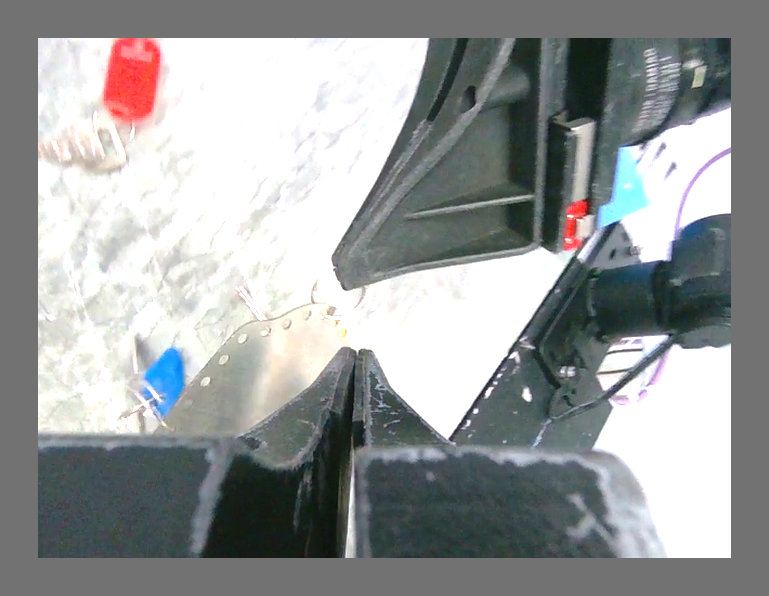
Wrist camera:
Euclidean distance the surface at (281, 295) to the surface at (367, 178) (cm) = 10.2
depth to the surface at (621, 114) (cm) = 15.6
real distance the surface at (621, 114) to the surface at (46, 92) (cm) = 24.0
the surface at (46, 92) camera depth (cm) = 20.8
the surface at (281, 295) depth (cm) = 26.0
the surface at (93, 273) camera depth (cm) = 20.8
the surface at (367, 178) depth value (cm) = 30.8
